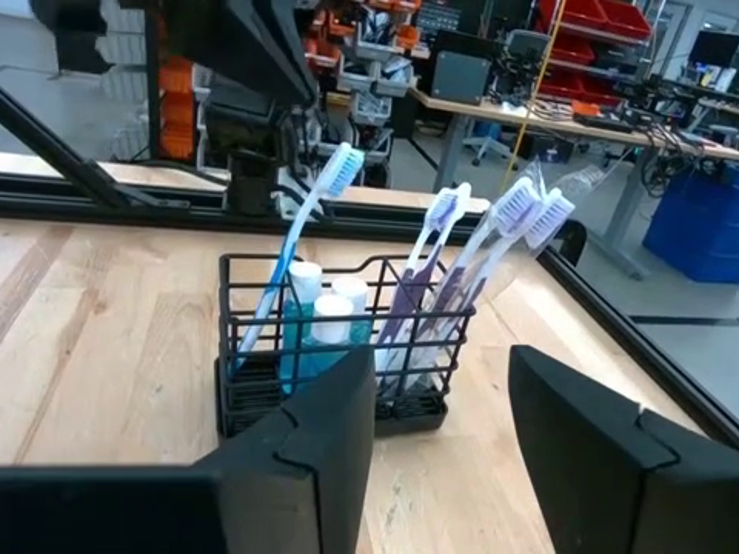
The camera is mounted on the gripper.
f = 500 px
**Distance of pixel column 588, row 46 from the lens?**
463.5 centimeters

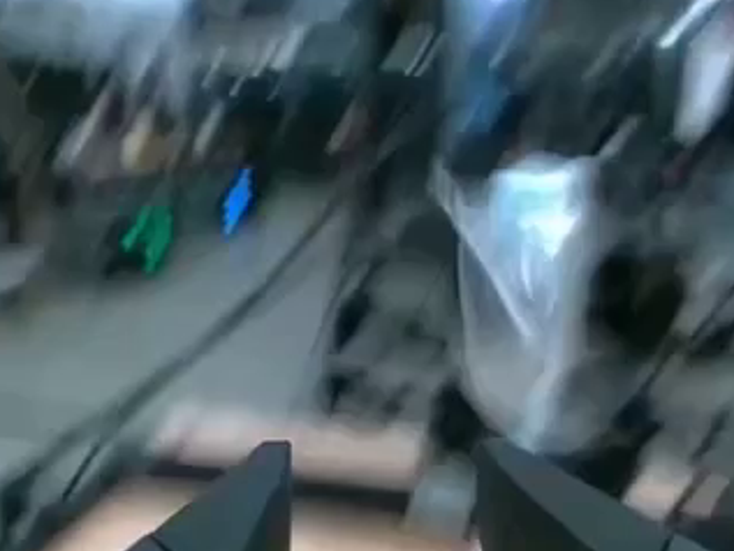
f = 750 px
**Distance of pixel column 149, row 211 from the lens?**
491.9 centimeters

